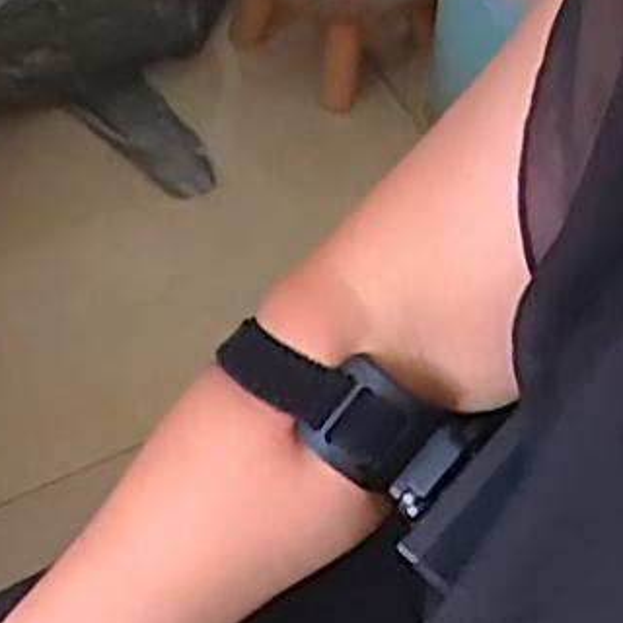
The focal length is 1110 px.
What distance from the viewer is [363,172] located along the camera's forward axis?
1.40 meters

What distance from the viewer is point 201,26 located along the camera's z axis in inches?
56.66

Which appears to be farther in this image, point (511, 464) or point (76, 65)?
point (76, 65)

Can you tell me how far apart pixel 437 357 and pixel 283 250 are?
3.326ft

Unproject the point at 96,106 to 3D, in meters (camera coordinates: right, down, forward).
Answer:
(-0.282, -0.269, 1.438)

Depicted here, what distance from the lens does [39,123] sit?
1.38 m

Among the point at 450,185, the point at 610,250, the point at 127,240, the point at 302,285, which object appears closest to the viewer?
the point at 610,250

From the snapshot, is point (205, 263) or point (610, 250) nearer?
point (610, 250)

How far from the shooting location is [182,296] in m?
1.35

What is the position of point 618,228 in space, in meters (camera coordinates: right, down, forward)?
(0.077, -0.021, 0.281)

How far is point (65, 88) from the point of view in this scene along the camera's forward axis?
1.38 metres

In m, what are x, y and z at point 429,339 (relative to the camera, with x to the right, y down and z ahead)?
(0.038, 0.009, 0.361)

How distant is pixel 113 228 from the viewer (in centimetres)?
134.7

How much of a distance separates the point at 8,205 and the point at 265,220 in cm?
31.3

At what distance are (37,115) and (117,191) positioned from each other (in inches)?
5.87

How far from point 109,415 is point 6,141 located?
368 mm

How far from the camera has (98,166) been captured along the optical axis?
1.35 meters

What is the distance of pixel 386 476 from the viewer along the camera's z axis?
376mm

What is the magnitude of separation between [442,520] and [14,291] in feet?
3.37

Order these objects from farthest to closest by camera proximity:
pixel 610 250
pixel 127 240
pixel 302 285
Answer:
pixel 127 240 → pixel 302 285 → pixel 610 250

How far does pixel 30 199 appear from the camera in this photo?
4.356ft

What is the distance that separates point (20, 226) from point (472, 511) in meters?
1.05

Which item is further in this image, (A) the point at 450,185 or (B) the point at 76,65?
(B) the point at 76,65
